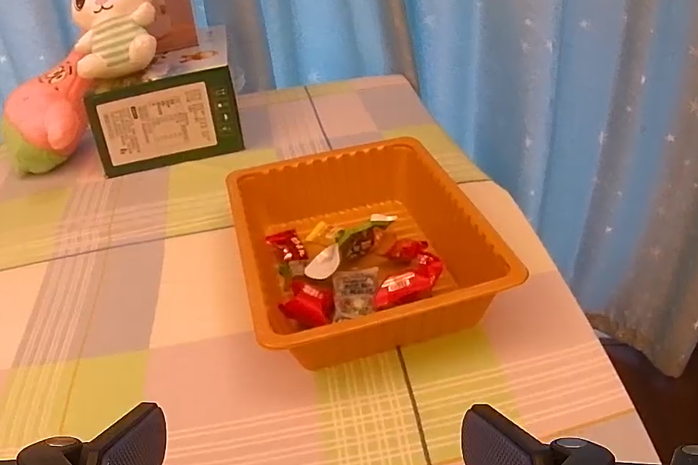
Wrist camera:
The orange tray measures 21.6 cm across.
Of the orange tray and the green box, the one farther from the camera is the green box.
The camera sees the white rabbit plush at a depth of 67.7 cm.
